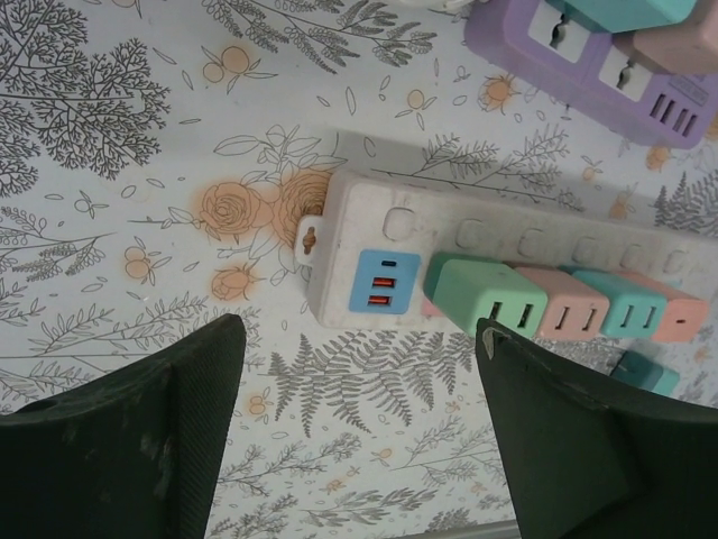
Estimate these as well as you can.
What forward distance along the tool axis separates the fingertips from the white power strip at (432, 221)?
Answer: 7.9 cm
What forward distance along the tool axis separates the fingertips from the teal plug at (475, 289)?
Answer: 3.6 cm
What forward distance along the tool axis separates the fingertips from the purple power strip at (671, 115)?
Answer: 14.5 cm
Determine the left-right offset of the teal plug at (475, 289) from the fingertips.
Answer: 5.1 cm right
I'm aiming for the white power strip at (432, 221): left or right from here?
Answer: Right
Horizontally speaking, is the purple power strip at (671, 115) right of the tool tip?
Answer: Yep
